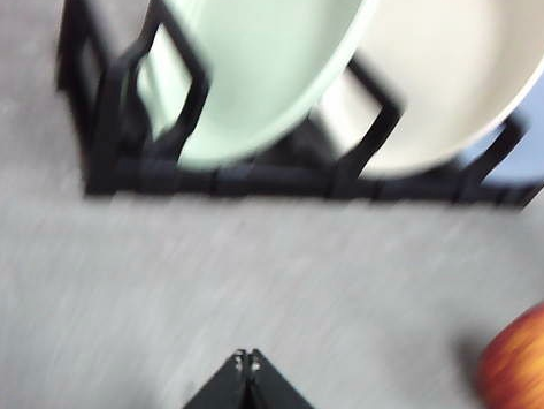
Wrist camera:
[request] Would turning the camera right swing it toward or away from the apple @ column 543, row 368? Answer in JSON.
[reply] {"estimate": "toward"}
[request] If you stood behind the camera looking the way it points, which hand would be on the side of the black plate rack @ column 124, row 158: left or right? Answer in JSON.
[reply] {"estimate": "left"}
